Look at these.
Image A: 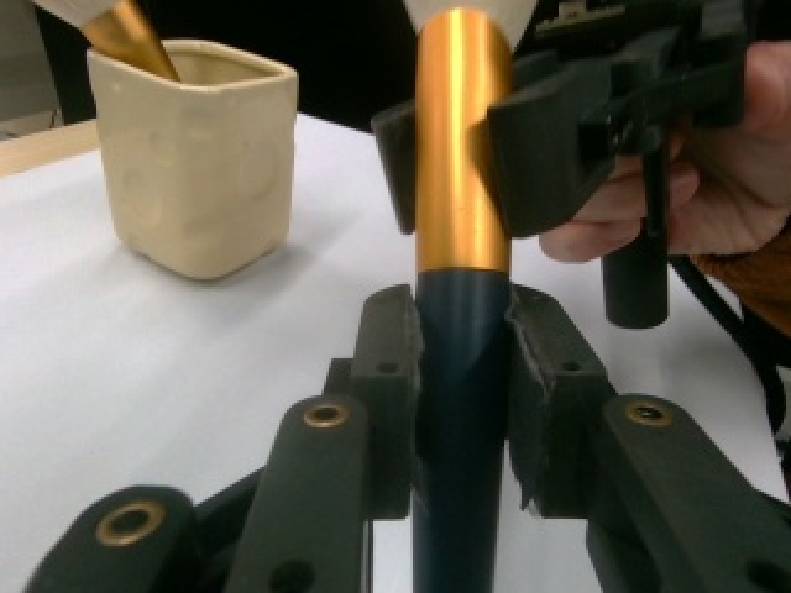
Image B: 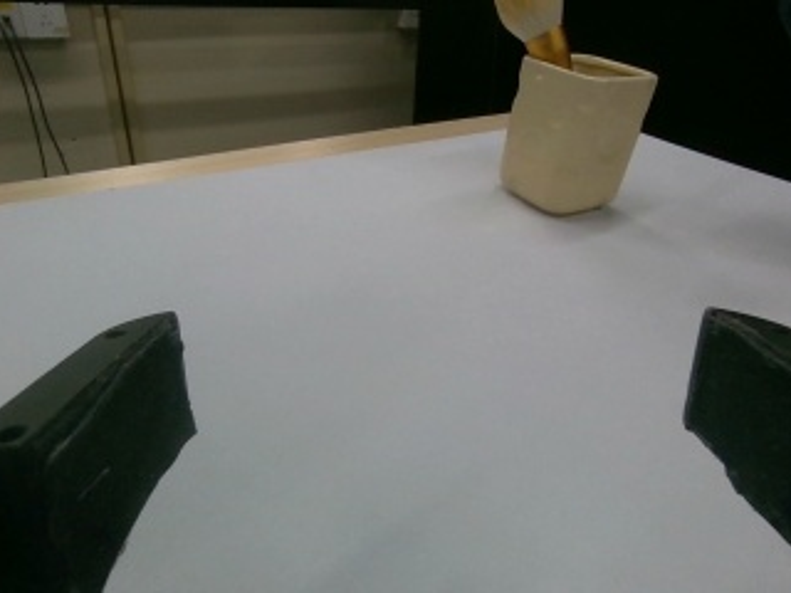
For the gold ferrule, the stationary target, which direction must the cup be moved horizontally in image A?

right

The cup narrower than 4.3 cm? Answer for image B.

nope

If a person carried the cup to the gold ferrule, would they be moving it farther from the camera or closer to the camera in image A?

closer

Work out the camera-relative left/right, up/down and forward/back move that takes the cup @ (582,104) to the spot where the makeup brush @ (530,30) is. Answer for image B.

left: 3.3 cm, up: 6.0 cm and forward: 1.4 cm

